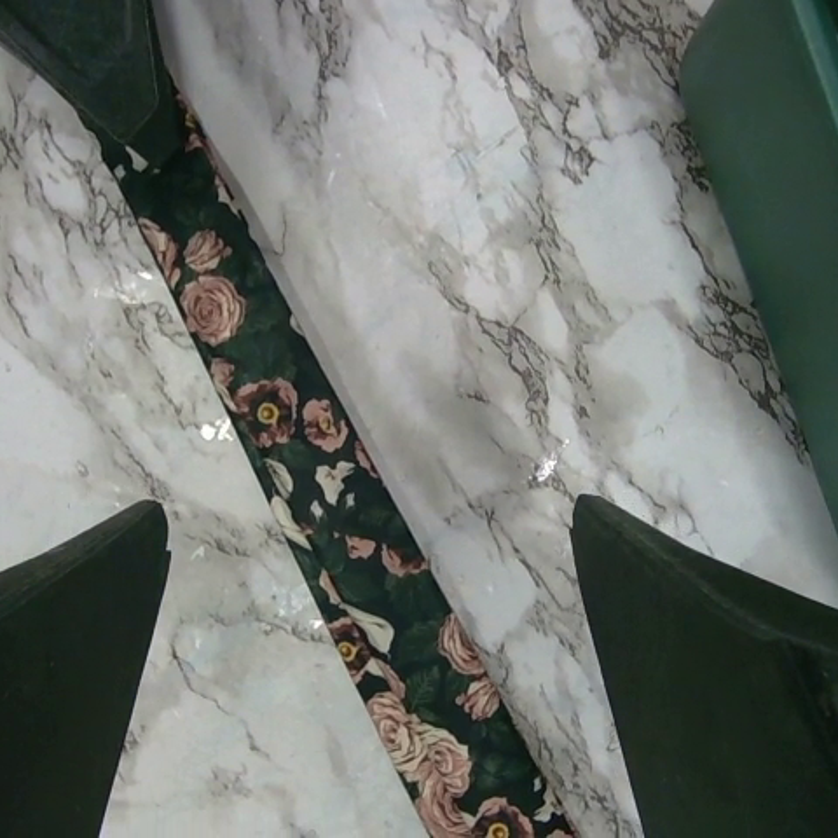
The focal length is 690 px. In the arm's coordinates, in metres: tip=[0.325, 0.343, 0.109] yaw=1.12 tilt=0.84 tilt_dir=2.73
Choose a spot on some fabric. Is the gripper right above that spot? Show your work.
Fabric: at (458, 755)
Spot straight below the gripper: (388, 471)
Gap right in the picture ≈ 0.024 m
Gap up in the picture ≈ -0.100 m
Picture right, in the arm's axes = (cos(yaw), sin(yaw)) = (cos(1.12), sin(1.12)) = (0.436, 0.900)
Picture up, in the arm's axes = (-sin(yaw), cos(yaw)) = (-0.900, 0.436)
Move = gap right × picture right + gap up × picture up = 0.024 × (0.436, 0.900) + (-0.100) × (-0.900, 0.436) = (0.100, -0.022) m
Target = tip + move = (0.325, 0.343) + (0.100, -0.022) = (0.425, 0.321) m
Distance to move = √(0.100² + (-0.022)²) = 0.102 m
Lined up (within 0.02 m)? 0.102 ≥ 0.02, so no
